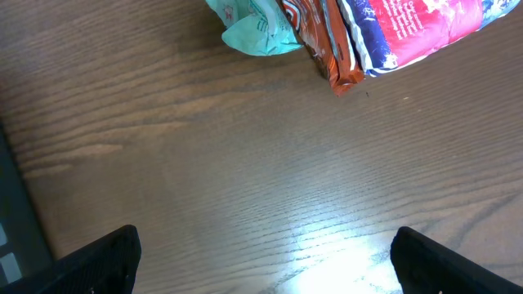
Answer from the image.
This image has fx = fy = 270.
**Question:** how far do the fingers have to go forward to get to the teal packet at (258,33)
In centimetres, please. Just the number.
**Answer:** 16.9

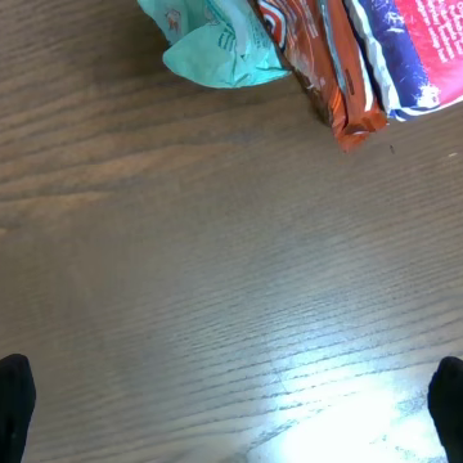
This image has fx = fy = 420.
**Question:** how far do the fingers have to go forward to get to the teal packet at (220,53)
In centimetres, please. Just the number.
**Answer:** 17.0

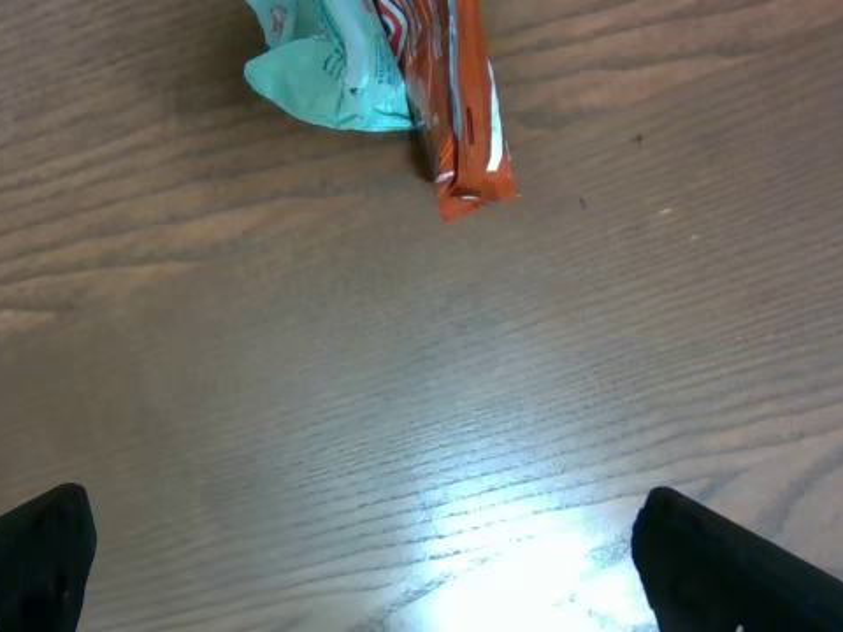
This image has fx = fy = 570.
**Question:** how far do the fingers have to go forward to get to the teal packet at (325,72)
In centimetres, please. Just the number.
**Answer:** 17.3

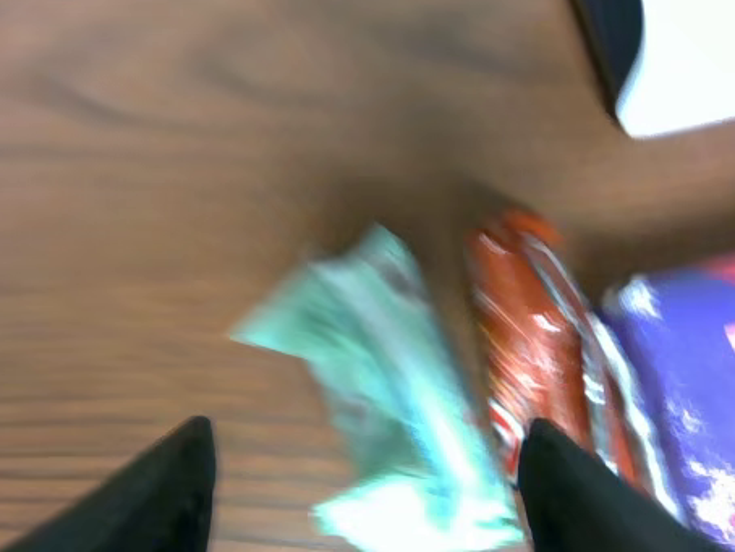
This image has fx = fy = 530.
**Question:** how far do the fingers have to go forward to get to the teal packet at (347,318)
In centimetres, please. Just the number.
**Answer:** 7.8

